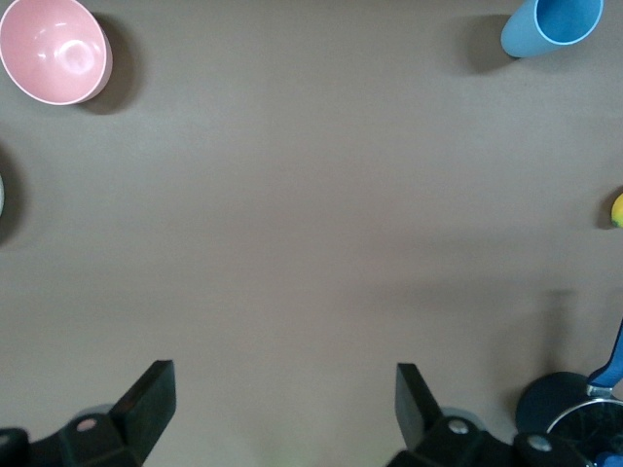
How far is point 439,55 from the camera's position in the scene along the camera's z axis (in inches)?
21.11

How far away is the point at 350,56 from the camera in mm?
535

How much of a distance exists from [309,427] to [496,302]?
379mm

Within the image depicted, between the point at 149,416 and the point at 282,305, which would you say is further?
the point at 282,305

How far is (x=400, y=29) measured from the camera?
1.737 feet

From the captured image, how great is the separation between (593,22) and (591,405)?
52.1cm

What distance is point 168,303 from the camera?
0.602 meters

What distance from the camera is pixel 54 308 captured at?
0.604 m

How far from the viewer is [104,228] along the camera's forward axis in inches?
22.78

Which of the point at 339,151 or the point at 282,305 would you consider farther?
the point at 282,305

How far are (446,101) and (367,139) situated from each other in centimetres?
12.7

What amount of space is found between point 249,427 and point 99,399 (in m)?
0.259

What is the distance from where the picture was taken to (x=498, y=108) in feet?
1.804

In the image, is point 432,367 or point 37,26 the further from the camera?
point 432,367

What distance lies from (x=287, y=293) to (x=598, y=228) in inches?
19.58

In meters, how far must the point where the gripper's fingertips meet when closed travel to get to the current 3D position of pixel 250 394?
0.523

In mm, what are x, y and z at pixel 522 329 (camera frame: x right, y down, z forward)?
(342, 155, 614)

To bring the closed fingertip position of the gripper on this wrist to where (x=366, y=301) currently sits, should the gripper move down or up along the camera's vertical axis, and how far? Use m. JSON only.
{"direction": "down", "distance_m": 0.046}

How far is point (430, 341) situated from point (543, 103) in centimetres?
40.1

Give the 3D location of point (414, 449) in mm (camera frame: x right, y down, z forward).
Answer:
(25, 54, 94)

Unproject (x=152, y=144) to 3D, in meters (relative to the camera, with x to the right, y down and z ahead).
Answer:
(-0.239, -0.134, 0.555)

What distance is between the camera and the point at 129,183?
22.28 inches

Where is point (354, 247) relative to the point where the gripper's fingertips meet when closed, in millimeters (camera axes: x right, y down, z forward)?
(74, -40, 423)

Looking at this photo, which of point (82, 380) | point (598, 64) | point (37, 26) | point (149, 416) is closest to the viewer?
point (149, 416)

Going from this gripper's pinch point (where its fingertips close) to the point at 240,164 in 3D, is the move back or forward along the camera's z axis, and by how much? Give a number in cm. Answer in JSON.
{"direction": "forward", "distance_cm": 39.6}

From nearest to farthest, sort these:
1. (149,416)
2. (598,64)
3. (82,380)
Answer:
(149,416) → (598,64) → (82,380)

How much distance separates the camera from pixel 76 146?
55.6 centimetres
